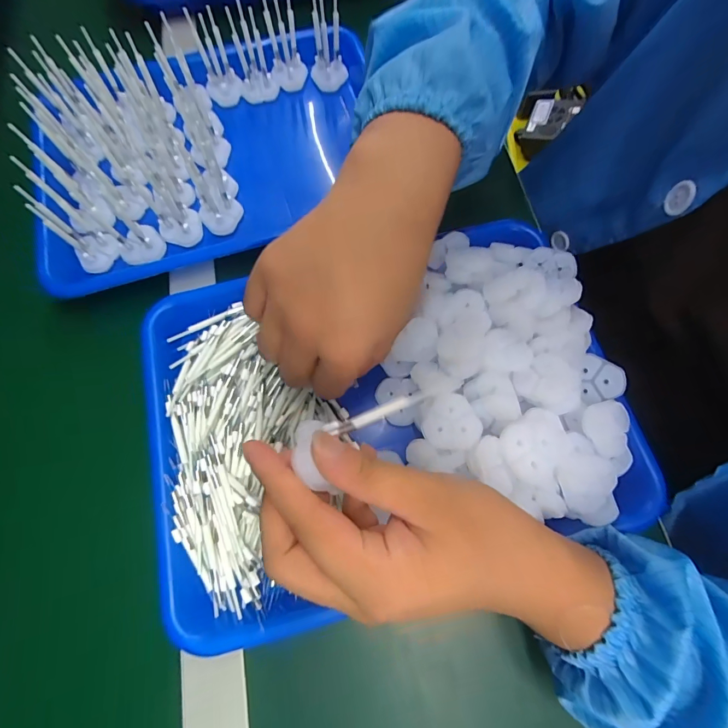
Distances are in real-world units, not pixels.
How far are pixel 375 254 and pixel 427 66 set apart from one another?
10.5 centimetres

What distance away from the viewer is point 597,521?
247 millimetres

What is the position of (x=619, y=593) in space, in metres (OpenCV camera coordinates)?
(0.123, 0.110, 0.185)

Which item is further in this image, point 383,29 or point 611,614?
point 383,29

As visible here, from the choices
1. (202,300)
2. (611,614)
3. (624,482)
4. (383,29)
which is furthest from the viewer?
(202,300)

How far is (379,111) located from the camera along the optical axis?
0.22 metres

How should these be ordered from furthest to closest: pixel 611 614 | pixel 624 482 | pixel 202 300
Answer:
pixel 202 300 → pixel 624 482 → pixel 611 614

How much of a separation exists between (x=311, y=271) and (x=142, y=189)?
260 mm

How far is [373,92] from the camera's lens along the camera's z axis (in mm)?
228

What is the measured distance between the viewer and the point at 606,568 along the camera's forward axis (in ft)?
0.66

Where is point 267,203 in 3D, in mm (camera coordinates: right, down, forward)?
(-91, -151, 363)

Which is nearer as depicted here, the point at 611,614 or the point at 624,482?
the point at 611,614

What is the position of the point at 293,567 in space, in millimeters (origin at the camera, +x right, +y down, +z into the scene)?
(-33, 96, 183)

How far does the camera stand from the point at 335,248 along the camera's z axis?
8.09 inches

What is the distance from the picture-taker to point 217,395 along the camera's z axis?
11.04 inches

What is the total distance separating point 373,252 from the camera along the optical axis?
0.20 meters

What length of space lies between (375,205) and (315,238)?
3.7 centimetres

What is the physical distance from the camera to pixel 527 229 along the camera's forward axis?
0.32 meters

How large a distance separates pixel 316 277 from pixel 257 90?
0.32 metres

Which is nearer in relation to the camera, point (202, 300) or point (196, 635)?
point (196, 635)

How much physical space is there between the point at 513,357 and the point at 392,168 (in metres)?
0.15

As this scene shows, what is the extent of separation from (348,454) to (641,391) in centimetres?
25.7

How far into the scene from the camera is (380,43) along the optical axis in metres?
0.23
